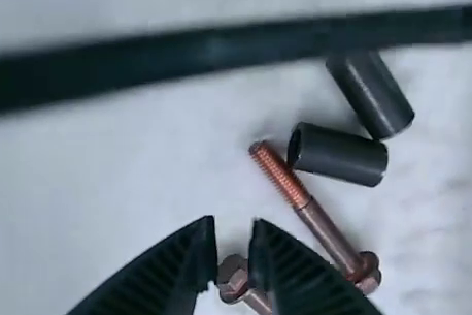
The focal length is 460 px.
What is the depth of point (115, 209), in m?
0.18
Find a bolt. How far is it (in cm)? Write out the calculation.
Location: (360, 268)
Edge pixels: (248, 149), (378, 285)
Span in the image = sqrt((378 - 248)^2 + (285 - 149)^2) = 188 px
Actual span: about 7.5 cm
Distance from the camera = focal length * actual span / span in the image = 460 * 7.5 / 188 = 18.4 cm
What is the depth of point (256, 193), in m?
0.18
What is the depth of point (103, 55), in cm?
16.1
